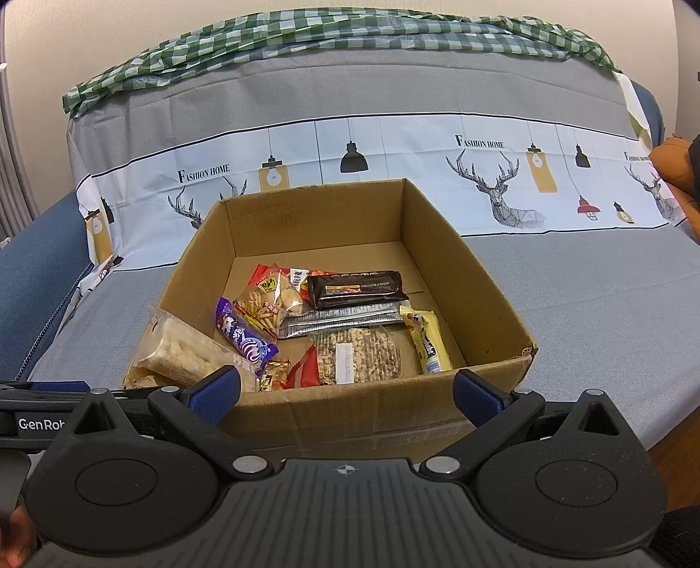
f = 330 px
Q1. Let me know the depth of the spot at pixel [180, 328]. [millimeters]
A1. 227 millimeters.

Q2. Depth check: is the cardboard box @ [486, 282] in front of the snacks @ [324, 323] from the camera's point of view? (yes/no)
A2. Yes.

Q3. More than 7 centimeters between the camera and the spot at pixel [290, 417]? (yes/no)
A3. Yes.

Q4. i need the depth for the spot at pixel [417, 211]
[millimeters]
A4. 419 millimeters.

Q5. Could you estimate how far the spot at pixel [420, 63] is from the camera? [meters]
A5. 0.592 meters.

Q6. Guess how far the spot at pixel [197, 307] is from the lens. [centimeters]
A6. 33.1 centimeters.

